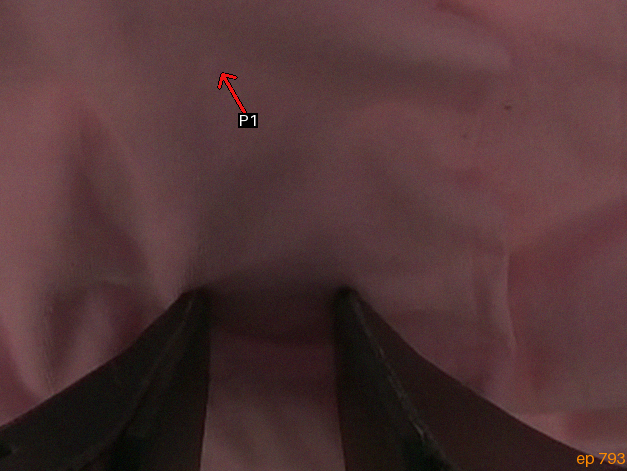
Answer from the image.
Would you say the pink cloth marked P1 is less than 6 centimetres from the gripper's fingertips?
Yes.
